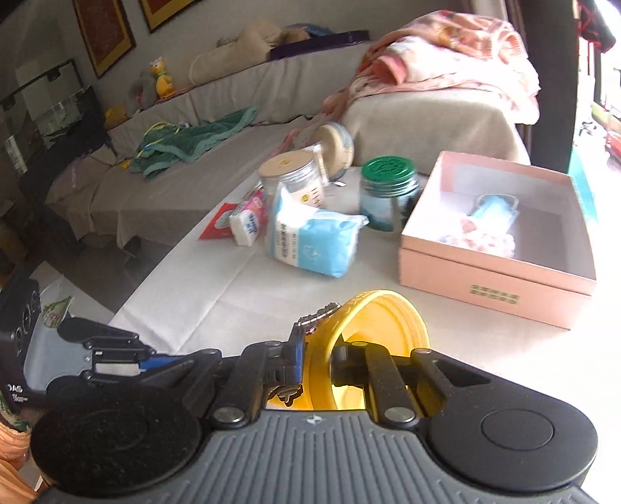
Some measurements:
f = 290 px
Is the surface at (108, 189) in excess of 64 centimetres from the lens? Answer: yes
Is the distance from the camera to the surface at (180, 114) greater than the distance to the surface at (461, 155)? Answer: yes
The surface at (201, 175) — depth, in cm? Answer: roughly 88 centimetres
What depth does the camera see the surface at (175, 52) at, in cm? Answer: roughly 124 centimetres
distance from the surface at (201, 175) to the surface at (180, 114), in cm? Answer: roughly 78 centimetres
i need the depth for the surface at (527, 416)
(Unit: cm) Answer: roughly 4 centimetres
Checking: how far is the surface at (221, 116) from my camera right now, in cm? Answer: roughly 123 centimetres
